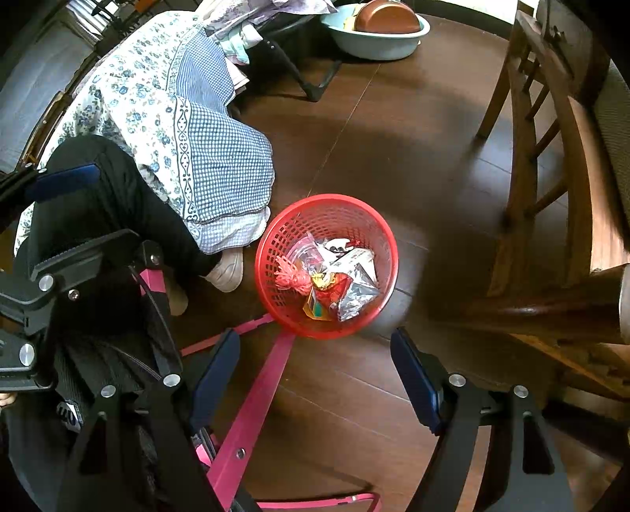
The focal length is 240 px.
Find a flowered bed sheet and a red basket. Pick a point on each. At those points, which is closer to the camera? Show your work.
Flowered bed sheet: pixel (158, 97), depth ≈ 19.6 cm
Red basket: pixel (331, 216), depth ≈ 39.8 cm
Depths: 19.6 < 39.8
Closer to the camera: flowered bed sheet
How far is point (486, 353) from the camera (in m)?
0.406
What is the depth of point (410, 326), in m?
0.464
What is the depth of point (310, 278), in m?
0.376
